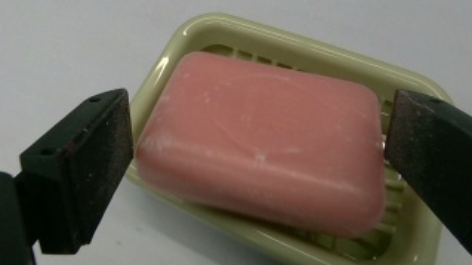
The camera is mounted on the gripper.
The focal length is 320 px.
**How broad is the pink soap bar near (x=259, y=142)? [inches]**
2.8 in

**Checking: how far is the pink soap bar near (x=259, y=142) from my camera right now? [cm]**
10.8 cm

